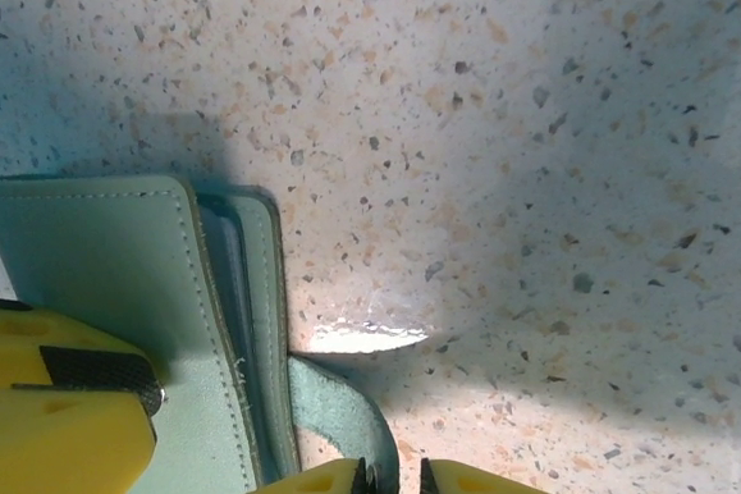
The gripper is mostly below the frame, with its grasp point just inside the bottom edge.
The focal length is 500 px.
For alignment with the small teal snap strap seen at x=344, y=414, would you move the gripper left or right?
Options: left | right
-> left
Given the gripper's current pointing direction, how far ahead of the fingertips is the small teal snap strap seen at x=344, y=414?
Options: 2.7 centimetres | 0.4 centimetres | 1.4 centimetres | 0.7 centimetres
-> 2.7 centimetres
